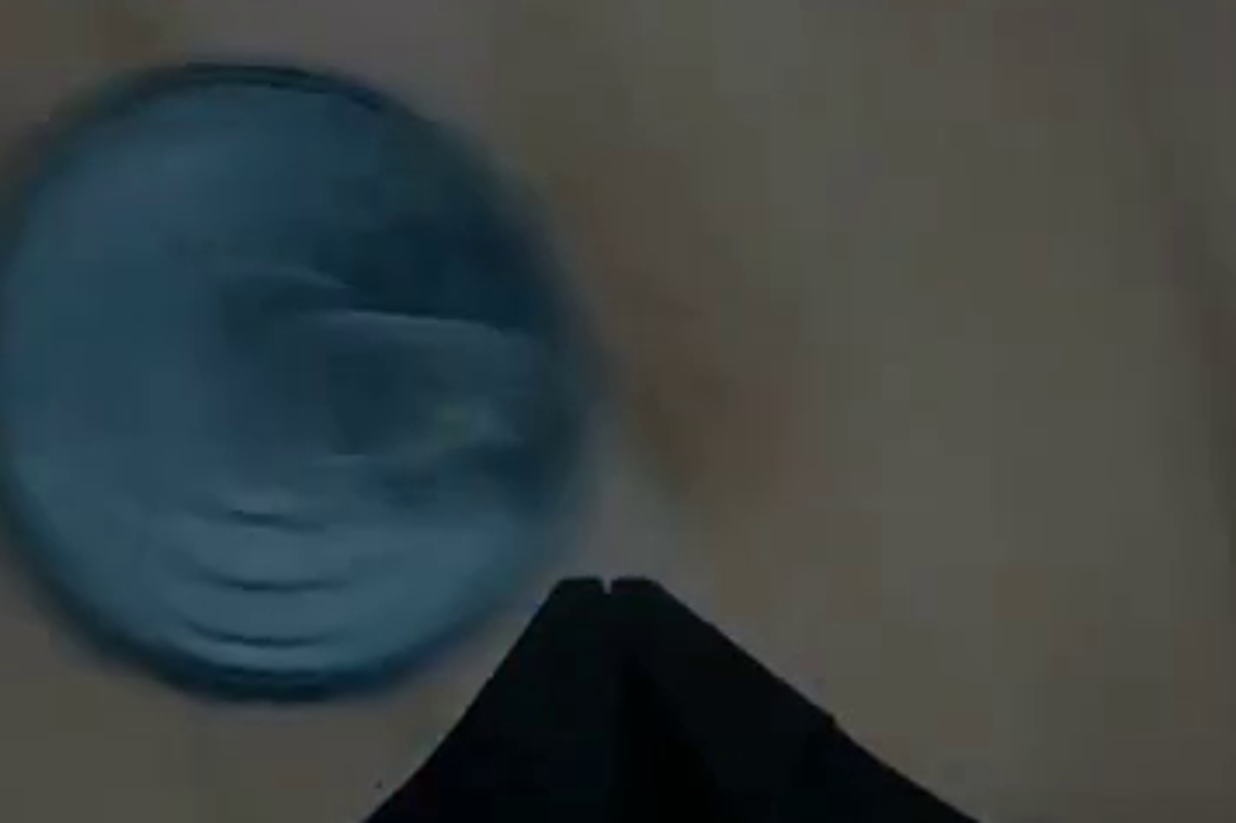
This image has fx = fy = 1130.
Q1. For my lab report, what is the width of the silver-lidded tin at x=265, y=383 in cm?
A1. 8.2

Q2. What distance separates the silver-lidded tin at x=265, y=383 from the camera in cm?
A2. 14.8

